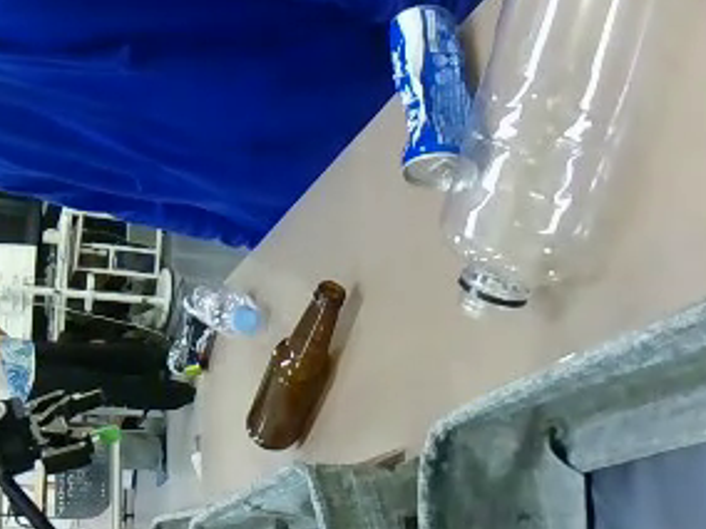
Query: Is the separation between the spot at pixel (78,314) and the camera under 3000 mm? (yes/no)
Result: No.
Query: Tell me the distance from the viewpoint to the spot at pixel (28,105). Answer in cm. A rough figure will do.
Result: About 81 cm.
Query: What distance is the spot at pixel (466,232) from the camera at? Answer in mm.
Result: About 615 mm.
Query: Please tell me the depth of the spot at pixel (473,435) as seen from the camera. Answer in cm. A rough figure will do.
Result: About 45 cm.
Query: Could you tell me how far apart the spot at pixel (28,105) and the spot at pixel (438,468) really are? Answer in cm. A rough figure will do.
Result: About 56 cm.
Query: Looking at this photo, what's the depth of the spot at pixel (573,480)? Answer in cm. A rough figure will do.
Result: About 46 cm.
